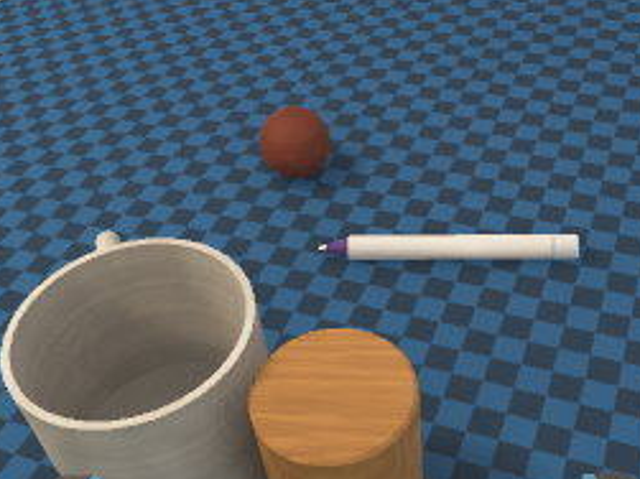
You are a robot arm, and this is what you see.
Question: How far does the camera sit from the cylinder at (340, 442)? Give it in metres.
Answer: From the viewpoint of this photo, the cylinder at (340, 442) is 0.255 m away.

Question: Estimate the camera's range to the mug at (141, 360). Give it in metres.
Answer: The camera depth at the mug at (141, 360) is 0.360 m.

Question: Tell me the distance between the camera and the marker at (455, 245). Give it in metres.
Answer: The range from the camera to the marker at (455, 245) is 0.395 m.

Question: Next, the distance between the surface at (434, 95) and the surface at (585, 403). Give it in metres.
Answer: The estimated distance from the surface at (585, 403) to the surface at (434, 95) is 0.242 m.

